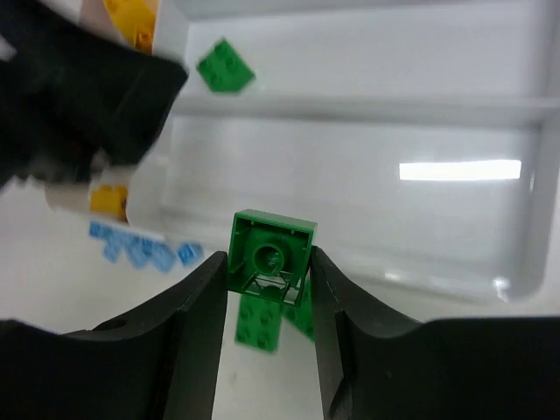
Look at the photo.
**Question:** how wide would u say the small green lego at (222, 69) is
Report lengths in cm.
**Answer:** 3 cm

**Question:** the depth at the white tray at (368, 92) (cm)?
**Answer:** 23 cm

